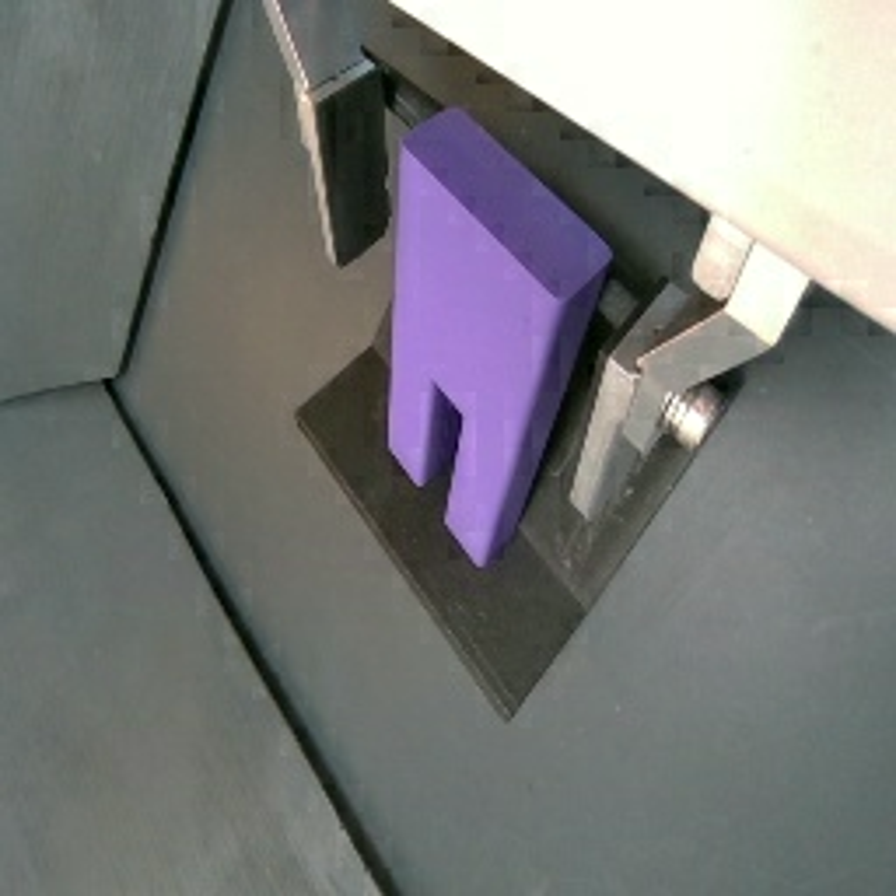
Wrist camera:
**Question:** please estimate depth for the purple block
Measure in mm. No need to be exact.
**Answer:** 125

